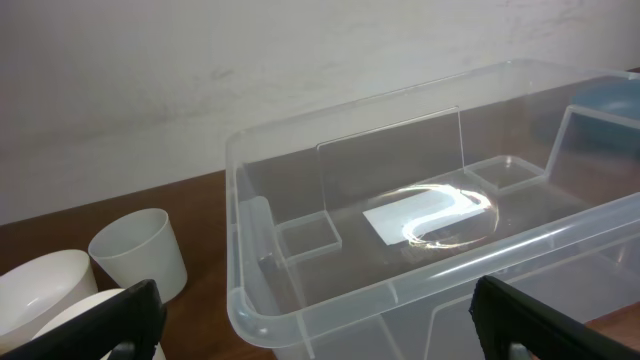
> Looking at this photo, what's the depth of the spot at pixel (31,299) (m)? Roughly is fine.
0.36
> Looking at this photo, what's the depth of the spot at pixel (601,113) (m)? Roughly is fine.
0.32
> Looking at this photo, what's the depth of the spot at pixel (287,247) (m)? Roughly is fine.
0.38
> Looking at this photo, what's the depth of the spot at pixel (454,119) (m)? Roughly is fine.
0.40
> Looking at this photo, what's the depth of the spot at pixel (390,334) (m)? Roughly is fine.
0.16
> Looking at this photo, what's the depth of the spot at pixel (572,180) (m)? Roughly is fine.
0.38
